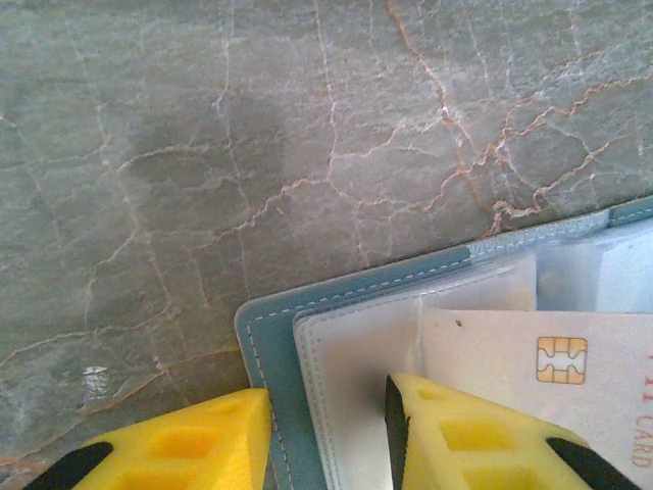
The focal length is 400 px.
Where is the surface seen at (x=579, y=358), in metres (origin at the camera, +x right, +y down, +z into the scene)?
(0.051, 0.022, 0.079)

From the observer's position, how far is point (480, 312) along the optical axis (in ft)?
0.287

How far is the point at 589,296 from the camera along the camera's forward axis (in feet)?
0.340

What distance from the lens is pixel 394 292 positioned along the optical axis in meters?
0.094

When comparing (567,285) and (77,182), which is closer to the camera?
(77,182)

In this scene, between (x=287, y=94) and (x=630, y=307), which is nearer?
(x=287, y=94)

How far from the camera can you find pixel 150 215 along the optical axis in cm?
8.1

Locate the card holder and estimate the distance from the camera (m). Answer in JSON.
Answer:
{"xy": [408, 279], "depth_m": 0.097}

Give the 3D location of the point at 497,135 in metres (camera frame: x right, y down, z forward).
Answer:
(0.043, -0.027, 0.097)

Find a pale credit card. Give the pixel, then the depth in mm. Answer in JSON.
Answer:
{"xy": [510, 378], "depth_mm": 86}

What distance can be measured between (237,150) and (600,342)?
0.081 meters

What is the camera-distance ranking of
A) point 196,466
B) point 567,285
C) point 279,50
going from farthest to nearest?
point 567,285 > point 279,50 > point 196,466

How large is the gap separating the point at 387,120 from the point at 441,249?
3.4 centimetres

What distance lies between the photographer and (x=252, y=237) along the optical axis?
0.286ft

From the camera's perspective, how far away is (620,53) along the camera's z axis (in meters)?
0.101

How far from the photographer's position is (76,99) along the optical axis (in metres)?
0.073

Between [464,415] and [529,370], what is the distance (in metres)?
0.022

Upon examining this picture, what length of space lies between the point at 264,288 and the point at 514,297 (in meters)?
0.063

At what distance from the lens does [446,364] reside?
0.094 metres
